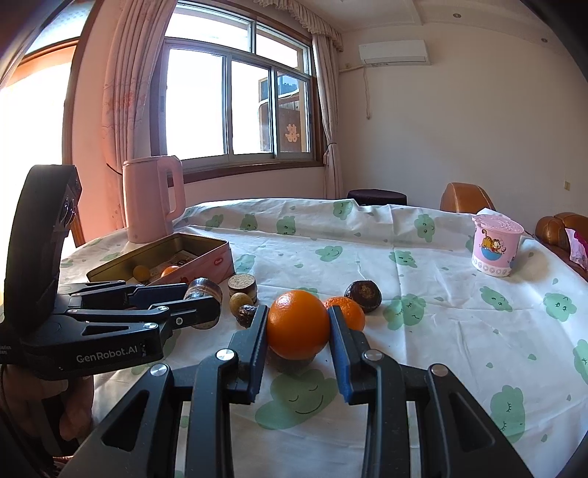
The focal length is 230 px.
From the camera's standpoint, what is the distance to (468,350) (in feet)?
0.507

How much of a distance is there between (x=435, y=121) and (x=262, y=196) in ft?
6.425

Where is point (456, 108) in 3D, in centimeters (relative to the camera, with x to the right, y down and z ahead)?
(165.1, -149.2, 152.0)

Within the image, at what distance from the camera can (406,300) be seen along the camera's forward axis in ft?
0.774

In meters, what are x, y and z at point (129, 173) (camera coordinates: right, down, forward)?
(-0.412, -0.198, 0.420)

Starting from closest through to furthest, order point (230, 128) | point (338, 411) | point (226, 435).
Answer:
1. point (226, 435)
2. point (338, 411)
3. point (230, 128)

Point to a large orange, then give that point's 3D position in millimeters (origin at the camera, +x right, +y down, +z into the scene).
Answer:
(297, 329), at (1, 36, 103)

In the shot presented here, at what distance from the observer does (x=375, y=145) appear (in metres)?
2.236

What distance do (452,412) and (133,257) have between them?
41.6 cm

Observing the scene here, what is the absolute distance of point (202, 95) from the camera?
1208mm

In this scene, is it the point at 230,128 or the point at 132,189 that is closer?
the point at 132,189

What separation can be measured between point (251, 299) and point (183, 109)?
1.509m

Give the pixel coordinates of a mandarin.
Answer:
(347, 309)

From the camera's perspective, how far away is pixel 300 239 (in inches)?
17.30

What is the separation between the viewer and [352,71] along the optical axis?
1.988 metres

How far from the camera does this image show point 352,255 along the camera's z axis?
0.367 meters

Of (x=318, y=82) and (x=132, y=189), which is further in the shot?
(x=318, y=82)

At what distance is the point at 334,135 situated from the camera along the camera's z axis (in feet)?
7.203
